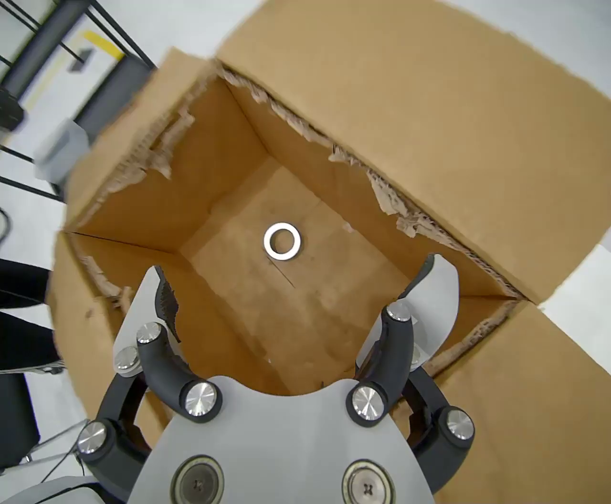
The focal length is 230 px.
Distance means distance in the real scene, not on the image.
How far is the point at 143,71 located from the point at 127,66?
0.454 feet

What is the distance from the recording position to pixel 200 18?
1464 millimetres

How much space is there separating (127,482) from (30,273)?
3.469 ft

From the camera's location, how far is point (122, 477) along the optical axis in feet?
0.19

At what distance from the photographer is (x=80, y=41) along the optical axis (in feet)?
6.00

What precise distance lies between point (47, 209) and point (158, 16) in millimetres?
1635

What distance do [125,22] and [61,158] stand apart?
5.208ft

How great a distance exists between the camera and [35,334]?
70.1 centimetres

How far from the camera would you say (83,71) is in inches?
67.90

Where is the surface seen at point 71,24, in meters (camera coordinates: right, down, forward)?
(-0.745, -0.772, 0.695)

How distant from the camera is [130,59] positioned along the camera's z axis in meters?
1.10

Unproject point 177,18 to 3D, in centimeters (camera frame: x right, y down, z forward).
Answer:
(-79.5, -164.1, 153.9)

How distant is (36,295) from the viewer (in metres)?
0.73

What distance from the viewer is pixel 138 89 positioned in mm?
1032
